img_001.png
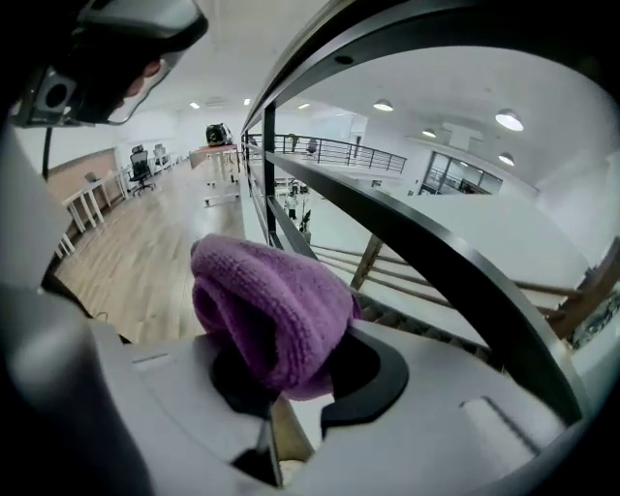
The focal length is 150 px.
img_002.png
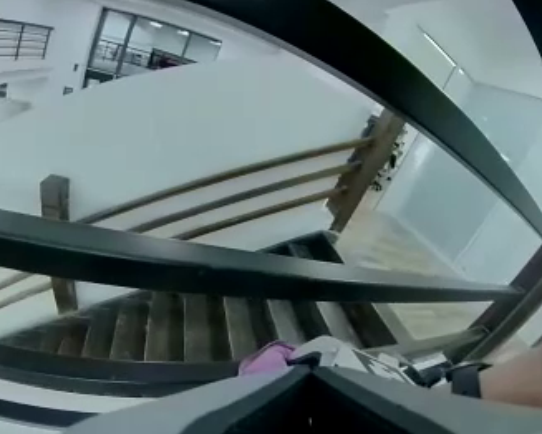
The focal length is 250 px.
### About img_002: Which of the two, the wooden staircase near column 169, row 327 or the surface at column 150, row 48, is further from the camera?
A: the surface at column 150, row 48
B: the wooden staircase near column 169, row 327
A

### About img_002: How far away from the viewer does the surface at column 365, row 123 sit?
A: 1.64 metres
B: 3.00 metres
A

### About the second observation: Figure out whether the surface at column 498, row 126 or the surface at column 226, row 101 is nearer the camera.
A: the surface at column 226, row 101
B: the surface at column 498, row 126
A

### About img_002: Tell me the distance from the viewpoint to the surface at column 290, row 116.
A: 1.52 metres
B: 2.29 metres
A

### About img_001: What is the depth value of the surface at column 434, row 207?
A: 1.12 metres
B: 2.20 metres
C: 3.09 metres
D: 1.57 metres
A

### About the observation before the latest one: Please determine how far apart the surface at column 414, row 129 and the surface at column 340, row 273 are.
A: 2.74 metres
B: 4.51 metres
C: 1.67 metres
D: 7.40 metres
D

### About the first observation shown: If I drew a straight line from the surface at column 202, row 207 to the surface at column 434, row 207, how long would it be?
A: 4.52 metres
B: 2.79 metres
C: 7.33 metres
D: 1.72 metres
B

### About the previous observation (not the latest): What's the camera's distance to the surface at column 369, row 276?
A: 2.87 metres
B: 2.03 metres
B

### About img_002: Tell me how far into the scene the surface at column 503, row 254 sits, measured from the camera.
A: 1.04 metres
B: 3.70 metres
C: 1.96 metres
C

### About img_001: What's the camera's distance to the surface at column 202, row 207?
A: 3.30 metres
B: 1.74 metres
B

